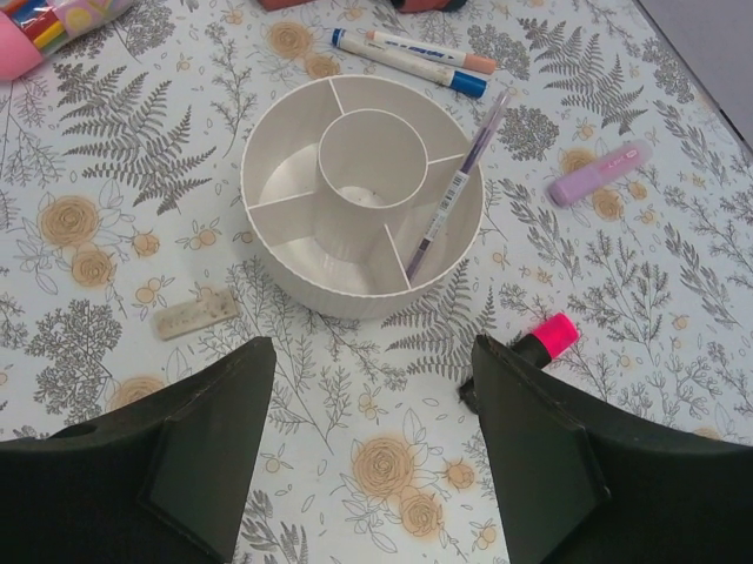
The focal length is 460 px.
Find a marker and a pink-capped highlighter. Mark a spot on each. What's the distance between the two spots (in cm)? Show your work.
Marker: pixel (354, 44), depth ≈ 40.3 cm
Pink-capped highlighter: pixel (573, 187), depth ≈ 39.4 cm
Gap in the image plane ≈ 22.8 cm
Depth gap = 40.3 − 39.4 = 0.9 cm
Total distance = √(gap in the image plane² + depth gap²) = √(22.8² + 0.9²) = 22.8 cm
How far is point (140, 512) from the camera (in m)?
0.068
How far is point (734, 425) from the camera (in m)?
0.378
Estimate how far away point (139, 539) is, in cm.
6.9
